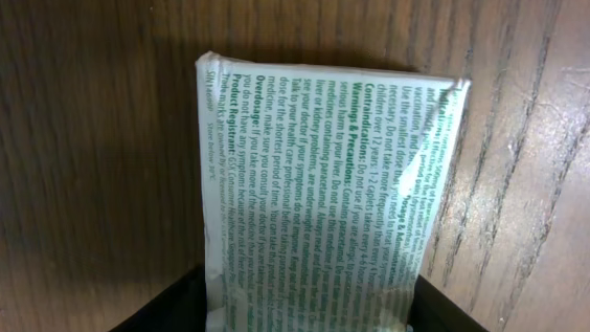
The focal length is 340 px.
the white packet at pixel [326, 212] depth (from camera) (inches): 2.9
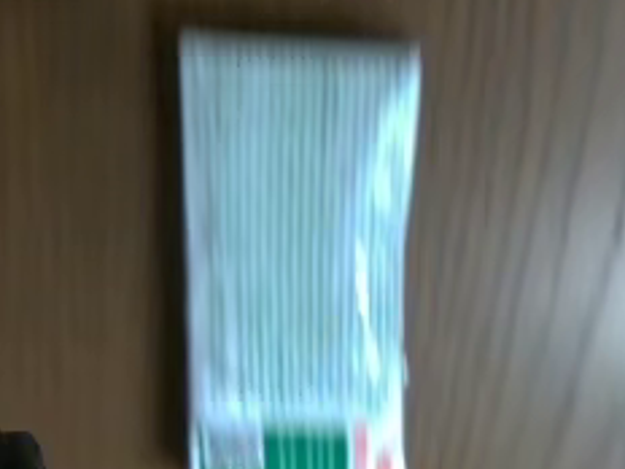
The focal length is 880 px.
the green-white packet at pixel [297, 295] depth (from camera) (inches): 7.6
